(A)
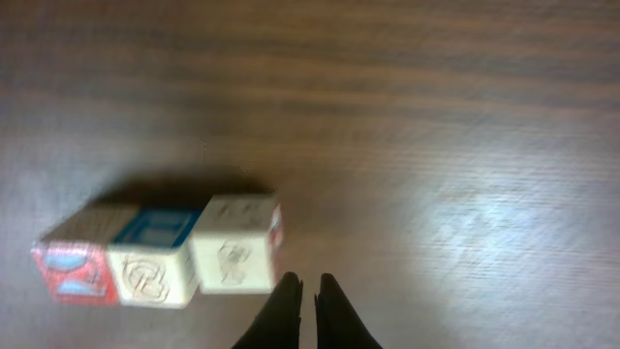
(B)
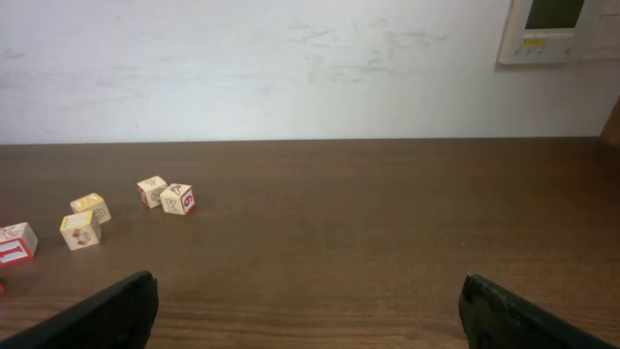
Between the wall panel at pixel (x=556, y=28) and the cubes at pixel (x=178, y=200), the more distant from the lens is the wall panel.
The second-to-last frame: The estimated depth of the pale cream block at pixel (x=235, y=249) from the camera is 119 mm.
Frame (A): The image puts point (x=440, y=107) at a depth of 126 mm.
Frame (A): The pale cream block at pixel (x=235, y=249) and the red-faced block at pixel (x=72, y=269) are 71 mm apart.
